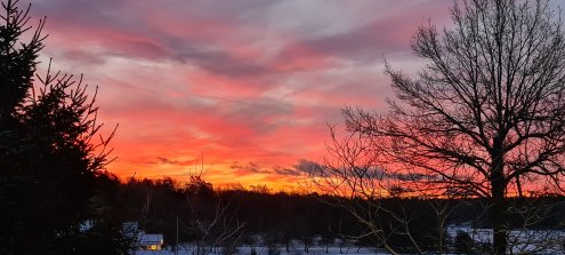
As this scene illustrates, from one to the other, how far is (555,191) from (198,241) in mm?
10068

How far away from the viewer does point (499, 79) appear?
13991mm

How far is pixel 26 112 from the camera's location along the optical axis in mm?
5055

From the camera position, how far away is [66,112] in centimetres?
521

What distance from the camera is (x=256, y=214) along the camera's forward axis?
119ft

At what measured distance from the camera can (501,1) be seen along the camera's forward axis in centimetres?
1441

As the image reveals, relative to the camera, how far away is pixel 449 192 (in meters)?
13.4

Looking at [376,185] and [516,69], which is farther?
[516,69]

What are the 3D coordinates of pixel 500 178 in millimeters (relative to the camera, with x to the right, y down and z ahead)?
(4919, 1164, 13498)

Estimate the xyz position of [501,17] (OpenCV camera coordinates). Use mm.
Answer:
(5276, -2637, 14290)

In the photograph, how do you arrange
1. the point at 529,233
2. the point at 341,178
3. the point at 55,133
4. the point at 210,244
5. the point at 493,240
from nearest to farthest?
the point at 55,133, the point at 210,244, the point at 341,178, the point at 529,233, the point at 493,240

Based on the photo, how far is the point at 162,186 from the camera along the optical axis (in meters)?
12.4

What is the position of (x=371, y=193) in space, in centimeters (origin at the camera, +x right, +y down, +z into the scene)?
(119, 88, 811)

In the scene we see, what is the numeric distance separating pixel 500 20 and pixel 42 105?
1193cm

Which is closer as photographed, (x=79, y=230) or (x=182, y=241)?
(x=79, y=230)

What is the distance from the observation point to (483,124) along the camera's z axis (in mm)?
13694

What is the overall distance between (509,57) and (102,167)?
11.2m

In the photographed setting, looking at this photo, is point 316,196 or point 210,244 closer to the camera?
point 210,244

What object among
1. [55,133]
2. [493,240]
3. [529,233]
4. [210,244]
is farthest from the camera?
[493,240]

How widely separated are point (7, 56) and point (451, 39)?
11.5 metres

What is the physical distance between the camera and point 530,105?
13.5 meters

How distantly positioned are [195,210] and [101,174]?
2.21 m

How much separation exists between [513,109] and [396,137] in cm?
273
